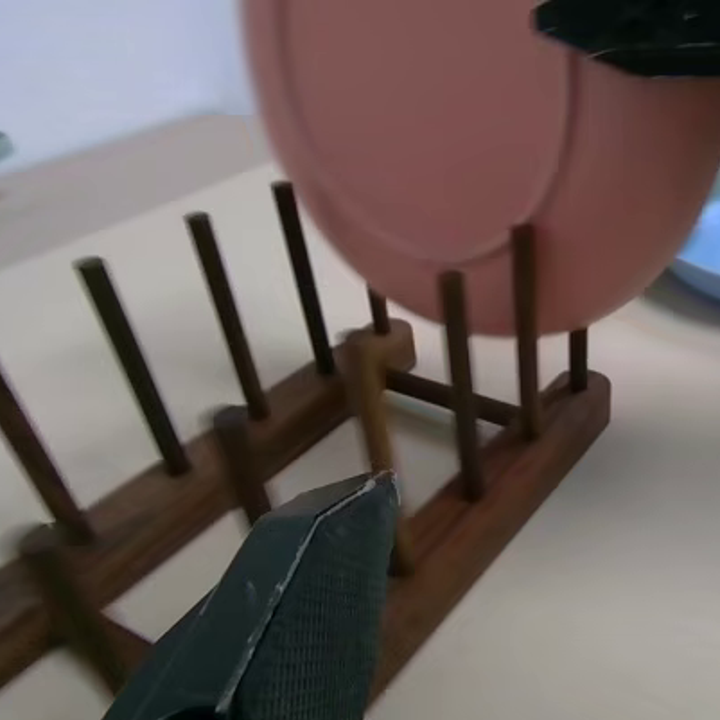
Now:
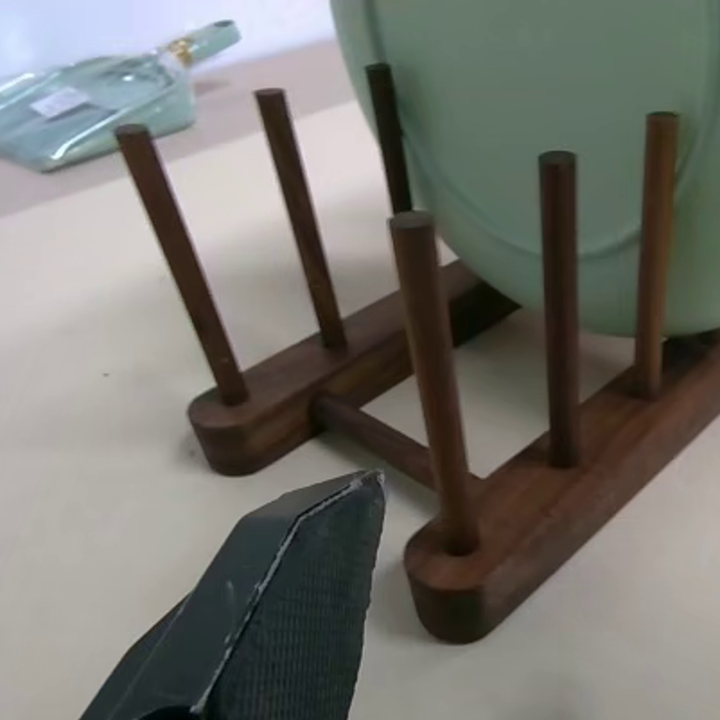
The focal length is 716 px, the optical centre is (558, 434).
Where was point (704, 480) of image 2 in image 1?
[473, 638]
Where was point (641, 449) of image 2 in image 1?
[402, 622]
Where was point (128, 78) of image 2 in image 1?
out of view
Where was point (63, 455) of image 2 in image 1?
out of view
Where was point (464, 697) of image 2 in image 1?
out of view
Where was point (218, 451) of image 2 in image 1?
out of view
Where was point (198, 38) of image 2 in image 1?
out of view
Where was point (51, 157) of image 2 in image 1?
out of view
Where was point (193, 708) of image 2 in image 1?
on the gripper
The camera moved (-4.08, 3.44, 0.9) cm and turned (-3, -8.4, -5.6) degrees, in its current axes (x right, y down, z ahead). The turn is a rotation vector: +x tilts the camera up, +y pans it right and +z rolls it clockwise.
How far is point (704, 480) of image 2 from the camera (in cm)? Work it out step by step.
In image 1: (473, 638)
Lens distortion: small
Without the rotation = (473, 638) rotated by (3, 8.4, 5.6) degrees = (561, 593)
Parallax in x = 561 - 704 = -143 px
Pixels from centre = 561 - 558 = 3 px
Depth = (focal length × move right - pixels from centre × move ahead) / parallax = (716 × (-4.08) - 3 × 0.9) / (-143) = (-2921.28 - 2.7) / (-143) = -2923.98 / (-143) = 20.4 cm
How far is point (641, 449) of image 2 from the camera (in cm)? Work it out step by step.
In image 1: (402, 622)
Lens distortion: small
Without the rotation = (402, 622) rotated by (3, 8.4, 5.6) degrees = (495, 568)
Parallax in x = 495 - 641 = -146 px
Pixels from centre = 495 - 558 = -63 px
Depth = (focal length × move right - pixels from centre × move ahead) / parallax = (716 × (-4.08) - (-63) × 0.9) / (-146) = (-2921.28 - (-56.7)) / (-146) = -2864.58 / (-146) = 19.6 cm
